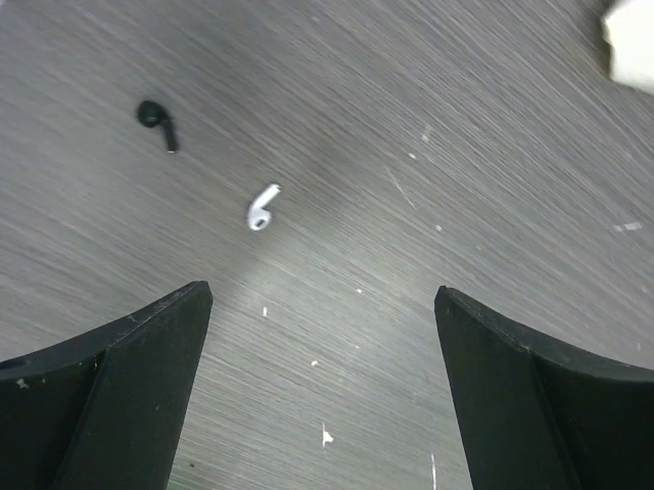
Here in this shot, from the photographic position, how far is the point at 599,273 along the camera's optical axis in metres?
0.320

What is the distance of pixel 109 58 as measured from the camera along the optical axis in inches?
9.01

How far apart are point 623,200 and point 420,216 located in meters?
0.166

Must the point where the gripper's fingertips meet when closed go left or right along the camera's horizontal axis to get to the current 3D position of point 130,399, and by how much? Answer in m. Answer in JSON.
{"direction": "left", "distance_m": 0.042}

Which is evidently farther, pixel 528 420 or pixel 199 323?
pixel 199 323

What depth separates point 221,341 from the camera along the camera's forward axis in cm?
28.5

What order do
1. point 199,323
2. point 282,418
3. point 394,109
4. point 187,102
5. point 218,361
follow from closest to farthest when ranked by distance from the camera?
point 199,323, point 187,102, point 394,109, point 218,361, point 282,418

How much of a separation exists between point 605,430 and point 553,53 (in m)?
0.285

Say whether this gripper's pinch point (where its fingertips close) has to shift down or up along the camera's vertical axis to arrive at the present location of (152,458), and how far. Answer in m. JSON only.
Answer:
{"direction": "down", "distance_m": 0.037}

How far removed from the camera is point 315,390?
1.007 feet

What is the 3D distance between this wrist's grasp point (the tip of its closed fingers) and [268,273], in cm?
13.3

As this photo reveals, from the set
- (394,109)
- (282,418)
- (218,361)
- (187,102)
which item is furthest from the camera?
(282,418)

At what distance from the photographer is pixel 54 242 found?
0.250 metres

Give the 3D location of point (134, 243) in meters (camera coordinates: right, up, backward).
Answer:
(-0.125, 0.002, -0.258)

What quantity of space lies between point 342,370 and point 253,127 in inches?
7.38

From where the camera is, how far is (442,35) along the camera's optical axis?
0.254 metres

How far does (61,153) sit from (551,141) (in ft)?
1.063

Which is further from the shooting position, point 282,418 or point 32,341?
point 282,418

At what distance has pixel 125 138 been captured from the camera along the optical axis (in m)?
0.241

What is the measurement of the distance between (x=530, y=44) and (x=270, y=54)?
17.3cm

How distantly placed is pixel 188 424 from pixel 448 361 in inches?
9.35

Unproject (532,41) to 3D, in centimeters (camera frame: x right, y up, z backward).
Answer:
(13.7, 13.7, -26.4)

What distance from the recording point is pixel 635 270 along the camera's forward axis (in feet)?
1.067

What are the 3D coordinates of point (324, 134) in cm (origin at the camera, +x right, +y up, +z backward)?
(-0.2, 7.3, -25.9)

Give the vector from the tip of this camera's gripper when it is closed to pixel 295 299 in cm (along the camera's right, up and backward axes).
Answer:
(-2.0, -2.1, -13.6)

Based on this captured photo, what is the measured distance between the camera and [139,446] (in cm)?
9.4
